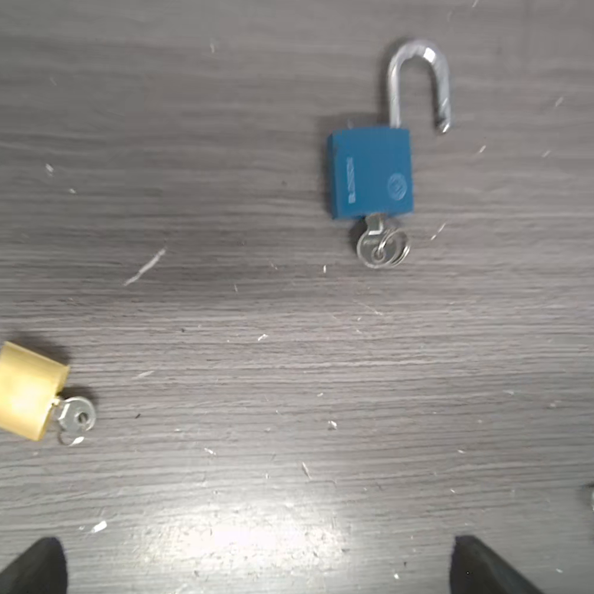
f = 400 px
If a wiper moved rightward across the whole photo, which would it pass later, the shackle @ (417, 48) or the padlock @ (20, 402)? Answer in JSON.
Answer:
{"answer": "the shackle"}
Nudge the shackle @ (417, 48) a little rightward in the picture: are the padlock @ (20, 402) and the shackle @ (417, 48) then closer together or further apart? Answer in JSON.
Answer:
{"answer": "further apart"}
